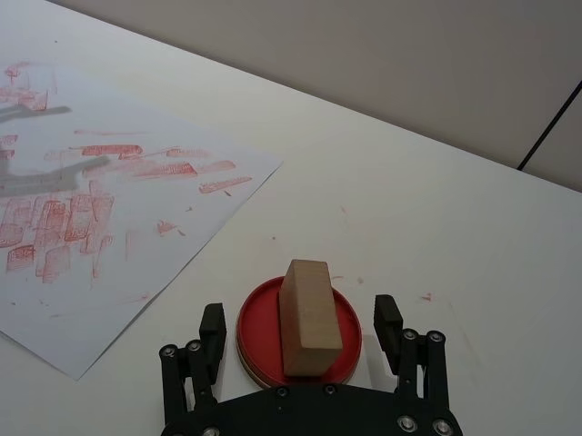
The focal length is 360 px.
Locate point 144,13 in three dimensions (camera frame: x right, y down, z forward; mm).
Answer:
(-186, -257, 442)

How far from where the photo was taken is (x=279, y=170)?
11.71 inches

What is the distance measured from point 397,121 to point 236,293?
0.966ft

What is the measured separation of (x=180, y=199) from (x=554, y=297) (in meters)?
0.27

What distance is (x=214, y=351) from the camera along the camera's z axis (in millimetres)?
150

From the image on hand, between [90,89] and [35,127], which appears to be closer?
[35,127]

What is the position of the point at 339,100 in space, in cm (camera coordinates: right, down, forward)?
(5.5, -13.8, 41.7)

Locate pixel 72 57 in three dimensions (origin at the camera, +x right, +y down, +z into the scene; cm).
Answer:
(-22.9, -16.7, 36.8)

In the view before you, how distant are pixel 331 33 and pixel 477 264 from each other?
278 mm

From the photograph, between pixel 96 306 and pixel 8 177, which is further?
pixel 8 177

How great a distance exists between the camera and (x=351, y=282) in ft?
0.75

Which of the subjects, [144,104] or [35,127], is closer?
[35,127]

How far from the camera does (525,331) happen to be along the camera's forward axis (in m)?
0.23

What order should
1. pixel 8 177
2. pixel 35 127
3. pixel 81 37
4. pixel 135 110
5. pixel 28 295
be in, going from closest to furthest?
pixel 28 295, pixel 8 177, pixel 35 127, pixel 135 110, pixel 81 37

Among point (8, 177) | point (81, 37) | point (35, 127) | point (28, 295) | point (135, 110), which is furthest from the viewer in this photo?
point (81, 37)

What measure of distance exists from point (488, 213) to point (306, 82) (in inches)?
9.70

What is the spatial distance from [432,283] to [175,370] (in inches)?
6.81

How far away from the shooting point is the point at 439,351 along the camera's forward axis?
0.15 meters

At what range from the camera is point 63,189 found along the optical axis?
241mm

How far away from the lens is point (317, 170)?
307 mm

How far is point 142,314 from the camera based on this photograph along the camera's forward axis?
18.9cm

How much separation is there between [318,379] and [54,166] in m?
0.23

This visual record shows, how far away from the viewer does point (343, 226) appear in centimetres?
26.4
